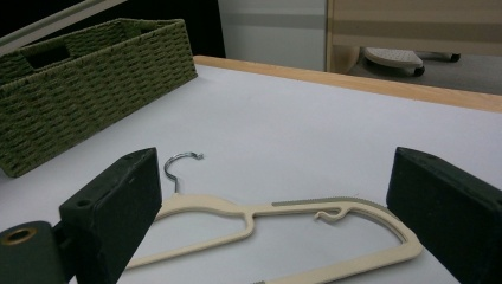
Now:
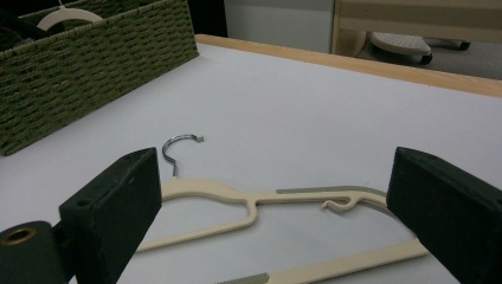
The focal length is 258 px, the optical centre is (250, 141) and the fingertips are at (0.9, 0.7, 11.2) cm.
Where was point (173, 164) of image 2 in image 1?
[174, 181]
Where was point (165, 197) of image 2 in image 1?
[167, 210]
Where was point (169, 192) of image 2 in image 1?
[171, 207]
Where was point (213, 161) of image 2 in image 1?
[213, 177]
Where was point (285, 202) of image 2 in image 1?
[281, 214]
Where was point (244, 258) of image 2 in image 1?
[242, 268]
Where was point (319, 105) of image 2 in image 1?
[312, 122]
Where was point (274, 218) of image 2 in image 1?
[270, 229]
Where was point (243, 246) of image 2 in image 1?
[241, 257]
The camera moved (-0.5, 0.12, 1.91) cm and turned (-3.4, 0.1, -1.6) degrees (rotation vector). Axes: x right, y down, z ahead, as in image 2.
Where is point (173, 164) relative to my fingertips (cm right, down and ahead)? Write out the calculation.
In image 1: (174, 181)
Lens distortion: small
Without the rotation = (174, 181) rotated by (3.4, -0.1, 1.6) degrees = (173, 163)
Parallax in y = 163 - 164 = -1 px, too small to triangulate
Estimated depth: about 30.1 cm
Right of the camera = (x - centre x) * depth / focal length = (173 - 250) * 30.1 / 258 = -9.0 cm
Down from the camera = (y - centre y) * depth / focal length = (164 - 141) * 30.1 / 258 = 2.7 cm
Offset = (right, down, depth) - fingertips = (-9.0, 2.7, 30.1) - (0.9, 0.7, 11.2) = (-9.9, 2.0, 18.9) cm
Would closing now pinch that exact spot? no
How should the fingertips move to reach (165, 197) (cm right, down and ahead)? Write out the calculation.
In image 1: (167, 210)
Lens distortion: small
Without the rotation = (167, 210) rotated by (3.4, -0.1, 1.6) degrees = (166, 192)
Parallax in y = 192 - 197 = -5 px, too small to triangulate
Estimated depth: about 25.8 cm
Right of the camera = (x - centre x) * depth / focal length = (165 - 250) * 25.8 / 258 = -8.5 cm
Down from the camera = (y - centre y) * depth / focal length = (197 - 141) * 25.8 / 258 = 5.6 cm
Offset = (right, down, depth) - fingertips = (-8.5, 5.6, 25.8) - (0.9, 0.7, 11.2) = (-9.4, 4.9, 14.6) cm
Would closing now pinch that exact spot? no
